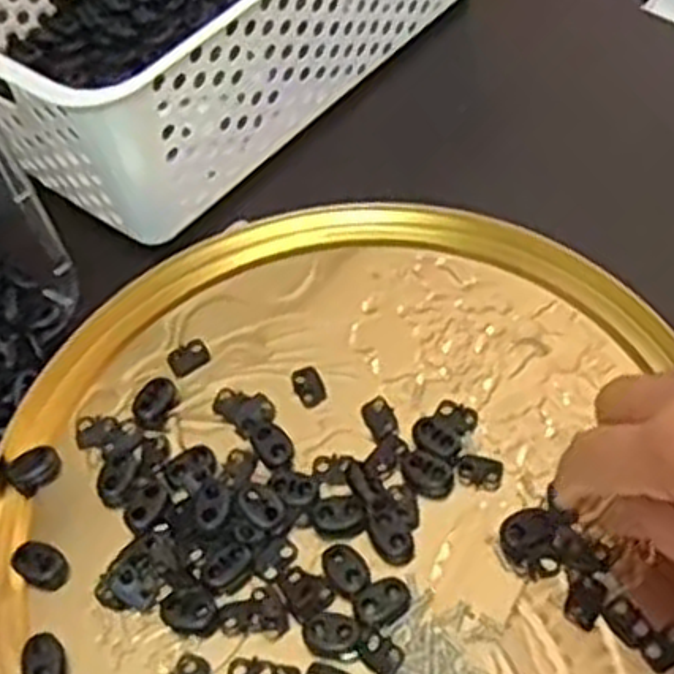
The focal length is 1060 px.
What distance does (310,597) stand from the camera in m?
0.41

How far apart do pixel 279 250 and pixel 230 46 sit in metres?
0.10

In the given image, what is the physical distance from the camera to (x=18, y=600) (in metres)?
0.42

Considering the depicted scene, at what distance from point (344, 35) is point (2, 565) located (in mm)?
304

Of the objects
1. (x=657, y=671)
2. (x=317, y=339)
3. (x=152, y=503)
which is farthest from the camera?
(x=317, y=339)

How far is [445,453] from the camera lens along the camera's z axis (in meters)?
0.43

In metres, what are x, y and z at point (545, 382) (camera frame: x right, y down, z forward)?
(0.089, 0.019, 0.453)

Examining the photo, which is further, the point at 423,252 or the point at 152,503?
the point at 423,252

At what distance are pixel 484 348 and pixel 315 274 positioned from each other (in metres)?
0.09

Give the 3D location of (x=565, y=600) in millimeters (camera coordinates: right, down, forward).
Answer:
(85, 98, 398)

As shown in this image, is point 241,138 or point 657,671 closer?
point 657,671

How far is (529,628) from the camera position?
394mm

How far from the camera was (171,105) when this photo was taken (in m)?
0.47

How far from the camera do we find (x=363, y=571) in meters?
0.41

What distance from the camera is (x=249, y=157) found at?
1.742 ft

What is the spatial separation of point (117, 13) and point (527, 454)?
1.166ft

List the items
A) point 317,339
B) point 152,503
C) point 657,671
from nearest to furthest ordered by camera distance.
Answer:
point 657,671, point 152,503, point 317,339

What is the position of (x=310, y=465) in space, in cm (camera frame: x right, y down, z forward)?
(-1.1, 5.3, 44.1)

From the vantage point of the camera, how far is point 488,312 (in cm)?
47.7

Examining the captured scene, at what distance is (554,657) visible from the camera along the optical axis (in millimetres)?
387

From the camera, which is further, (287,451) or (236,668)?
(287,451)

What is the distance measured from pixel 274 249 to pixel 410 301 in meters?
0.07

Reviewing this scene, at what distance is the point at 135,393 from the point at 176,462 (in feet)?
0.14
